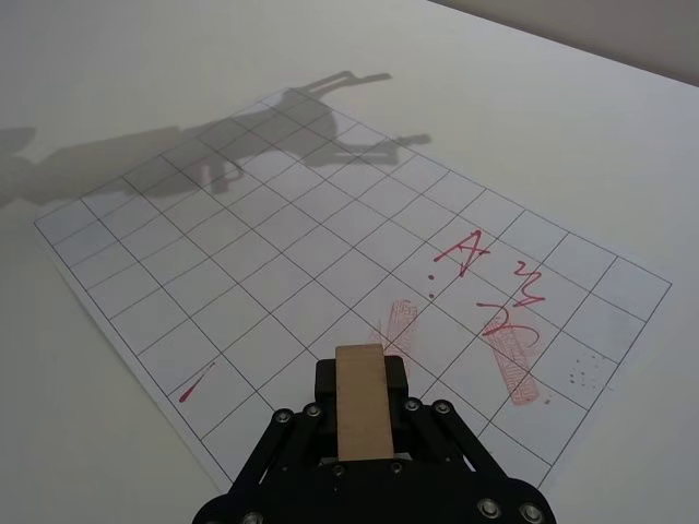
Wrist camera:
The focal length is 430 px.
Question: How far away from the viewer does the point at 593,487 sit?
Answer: 0.151 meters.

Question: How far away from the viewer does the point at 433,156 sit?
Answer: 0.266 meters.

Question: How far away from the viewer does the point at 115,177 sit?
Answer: 0.272 meters.

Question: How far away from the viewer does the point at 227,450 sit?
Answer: 0.166 meters.

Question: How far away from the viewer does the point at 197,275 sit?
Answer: 0.221 meters.

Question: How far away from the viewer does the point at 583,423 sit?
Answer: 0.165 meters.

